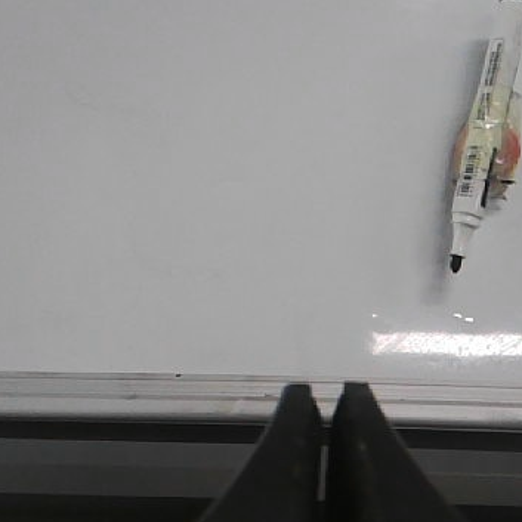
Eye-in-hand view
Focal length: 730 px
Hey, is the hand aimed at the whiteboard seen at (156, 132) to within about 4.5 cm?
No.
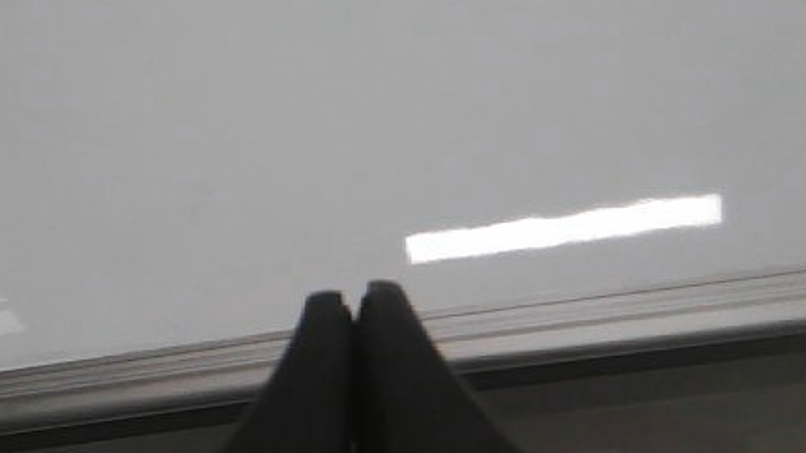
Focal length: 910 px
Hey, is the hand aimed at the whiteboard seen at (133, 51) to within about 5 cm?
No.
